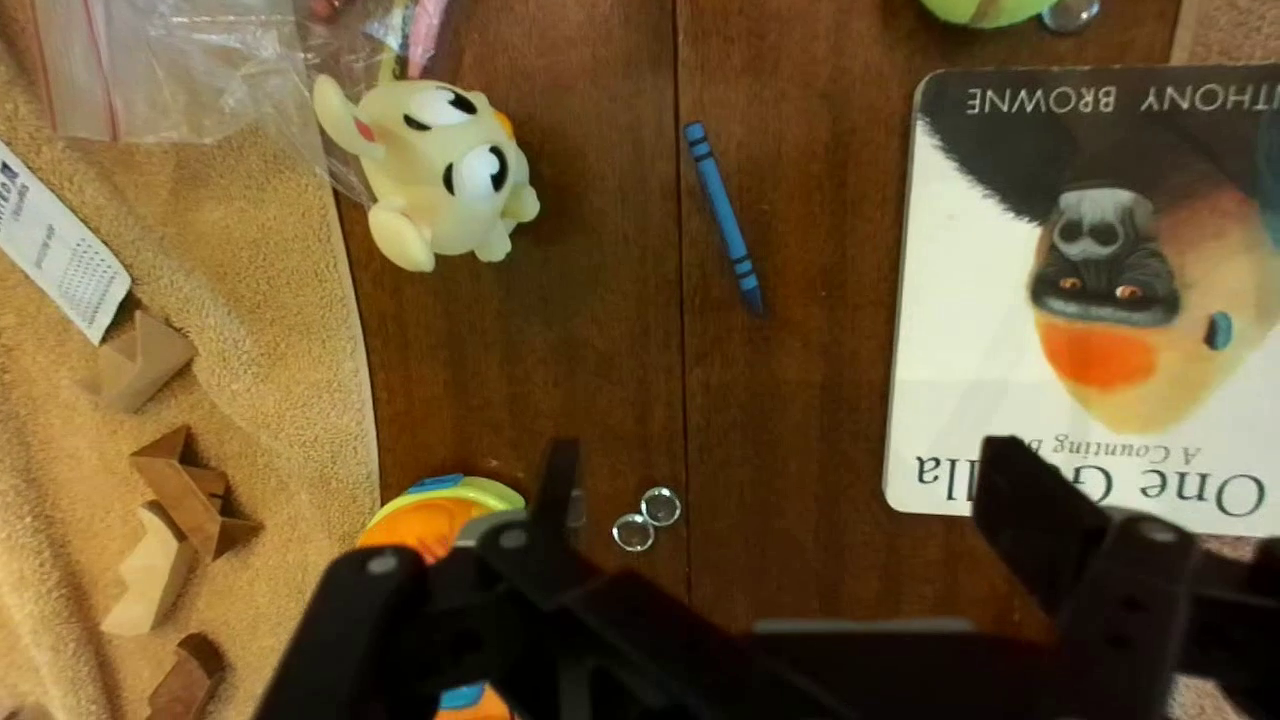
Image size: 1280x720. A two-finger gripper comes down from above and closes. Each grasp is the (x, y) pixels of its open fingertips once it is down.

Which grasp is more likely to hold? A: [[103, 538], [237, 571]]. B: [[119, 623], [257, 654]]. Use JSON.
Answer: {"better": "A", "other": "slips"}

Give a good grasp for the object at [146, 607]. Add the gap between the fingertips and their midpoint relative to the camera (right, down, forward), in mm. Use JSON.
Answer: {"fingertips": [[132, 519], [262, 562]], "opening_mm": 68, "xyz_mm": [-221, 87, 364]}

